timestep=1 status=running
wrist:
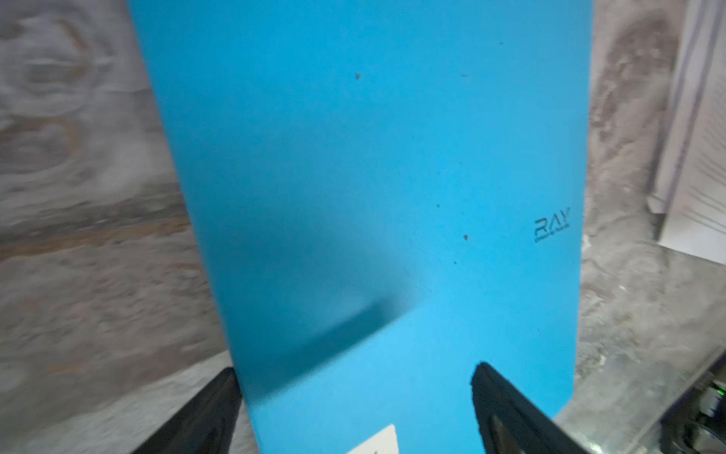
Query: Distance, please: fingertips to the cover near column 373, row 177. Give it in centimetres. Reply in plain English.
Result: It's 7.3 centimetres.
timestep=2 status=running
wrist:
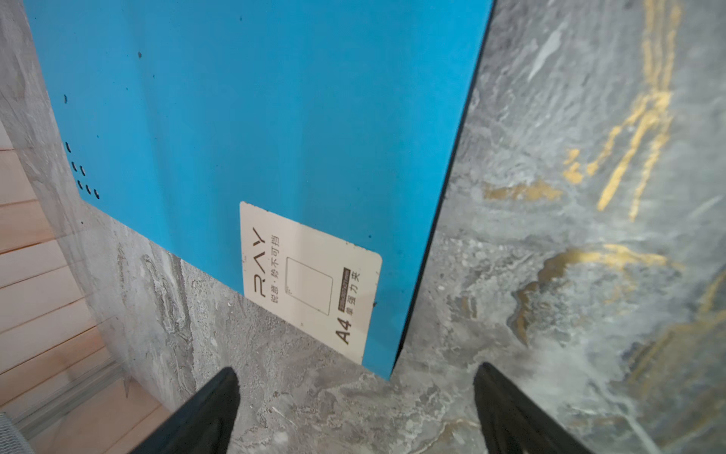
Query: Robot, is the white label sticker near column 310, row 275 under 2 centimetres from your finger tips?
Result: no
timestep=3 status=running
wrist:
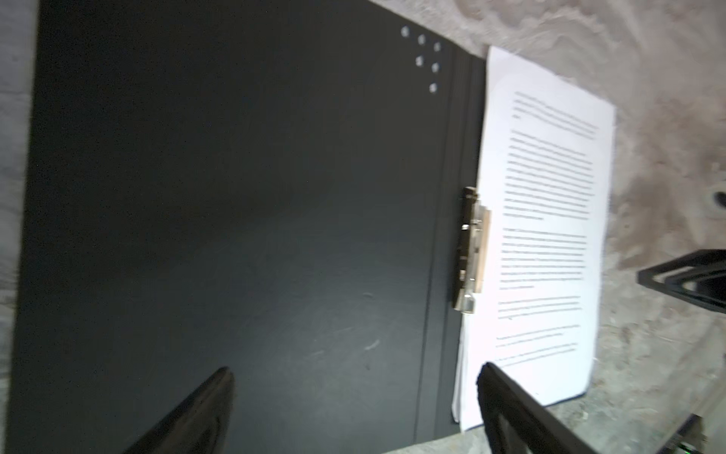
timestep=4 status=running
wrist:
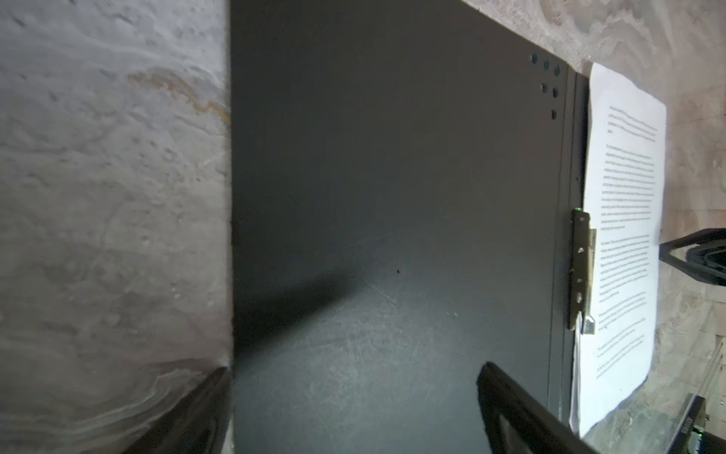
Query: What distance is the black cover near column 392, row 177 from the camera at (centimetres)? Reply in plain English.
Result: The camera is 12.8 centimetres from the black cover near column 392, row 177.
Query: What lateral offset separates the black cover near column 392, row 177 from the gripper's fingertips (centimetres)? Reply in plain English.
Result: 2.0 centimetres to the right.
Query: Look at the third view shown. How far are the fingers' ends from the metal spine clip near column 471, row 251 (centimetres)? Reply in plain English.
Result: The metal spine clip near column 471, row 251 is 16.2 centimetres away.
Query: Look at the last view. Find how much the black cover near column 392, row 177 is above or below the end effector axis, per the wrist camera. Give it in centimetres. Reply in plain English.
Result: Approximately 5.4 centimetres up.
